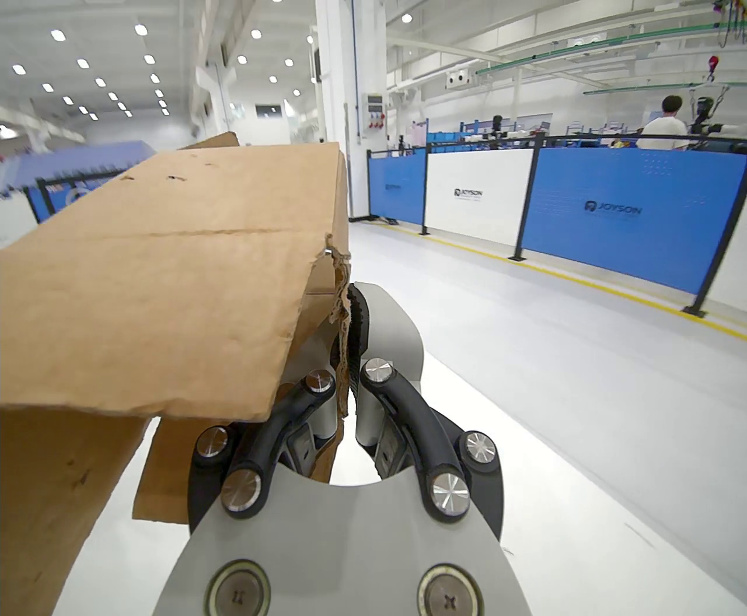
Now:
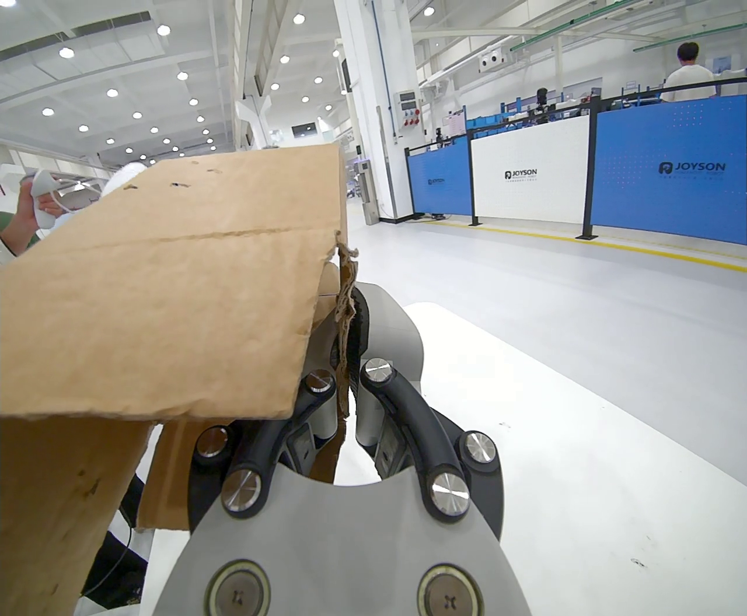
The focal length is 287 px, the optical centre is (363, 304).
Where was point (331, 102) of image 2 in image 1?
[300, 88]
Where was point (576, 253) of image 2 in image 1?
[507, 272]
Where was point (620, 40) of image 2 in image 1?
[573, 81]
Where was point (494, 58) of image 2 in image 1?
[460, 77]
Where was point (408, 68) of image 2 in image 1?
[378, 72]
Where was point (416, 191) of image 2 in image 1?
[374, 193]
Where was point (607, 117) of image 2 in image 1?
[548, 153]
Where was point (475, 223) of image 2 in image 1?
[424, 232]
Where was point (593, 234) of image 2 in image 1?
[522, 257]
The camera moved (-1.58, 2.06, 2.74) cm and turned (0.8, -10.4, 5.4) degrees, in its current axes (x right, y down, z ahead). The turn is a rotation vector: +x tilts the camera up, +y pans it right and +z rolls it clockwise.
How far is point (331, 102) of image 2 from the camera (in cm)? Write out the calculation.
Match in image 1: (300, 88)
Lens distortion: too large to triangulate
Depth ~ 523.0 cm
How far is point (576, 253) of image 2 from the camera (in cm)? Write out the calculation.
Match in image 1: (507, 272)
Lens distortion: too large to triangulate
Depth ~ 226.1 cm
